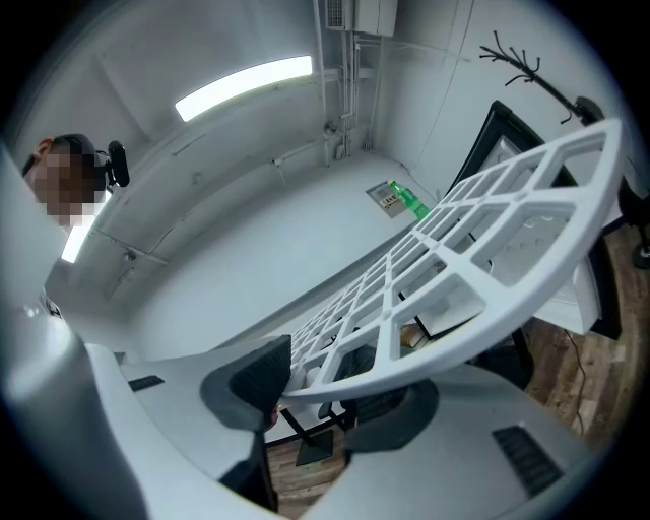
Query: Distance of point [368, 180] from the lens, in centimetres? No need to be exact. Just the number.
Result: 204
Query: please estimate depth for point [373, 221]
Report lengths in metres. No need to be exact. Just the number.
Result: 1.80
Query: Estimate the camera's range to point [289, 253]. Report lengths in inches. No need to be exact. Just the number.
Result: 68
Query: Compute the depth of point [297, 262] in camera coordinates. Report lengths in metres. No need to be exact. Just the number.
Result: 1.69
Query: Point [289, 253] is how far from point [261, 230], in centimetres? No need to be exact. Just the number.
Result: 53
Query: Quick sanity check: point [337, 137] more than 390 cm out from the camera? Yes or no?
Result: No.
